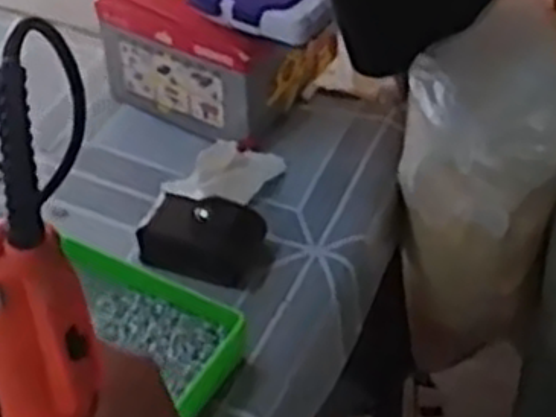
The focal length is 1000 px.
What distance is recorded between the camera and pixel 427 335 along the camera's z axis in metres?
0.808

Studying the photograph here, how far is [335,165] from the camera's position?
730 mm

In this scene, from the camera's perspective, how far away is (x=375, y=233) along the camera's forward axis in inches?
27.95

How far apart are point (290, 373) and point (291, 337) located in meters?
0.026

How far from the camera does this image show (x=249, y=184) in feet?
2.352

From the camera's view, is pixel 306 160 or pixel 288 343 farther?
pixel 306 160

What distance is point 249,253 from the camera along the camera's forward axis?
0.668 meters

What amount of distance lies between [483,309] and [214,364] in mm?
264

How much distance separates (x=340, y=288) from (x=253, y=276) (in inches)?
2.31

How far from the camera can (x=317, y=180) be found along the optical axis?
724 mm

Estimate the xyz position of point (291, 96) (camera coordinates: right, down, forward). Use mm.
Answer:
(11, -87, 771)

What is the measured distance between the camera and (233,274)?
0.665m

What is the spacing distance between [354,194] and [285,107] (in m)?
0.099

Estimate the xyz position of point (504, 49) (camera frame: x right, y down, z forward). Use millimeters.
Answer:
(142, -99, 614)

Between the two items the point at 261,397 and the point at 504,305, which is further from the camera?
the point at 504,305

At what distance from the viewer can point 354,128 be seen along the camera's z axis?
750 mm

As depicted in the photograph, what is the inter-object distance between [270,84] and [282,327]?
0.198m

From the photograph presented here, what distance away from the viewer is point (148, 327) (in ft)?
2.030

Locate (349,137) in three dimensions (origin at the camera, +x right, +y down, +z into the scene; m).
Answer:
(0.054, -0.053, 0.746)

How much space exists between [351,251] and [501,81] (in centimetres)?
16.9
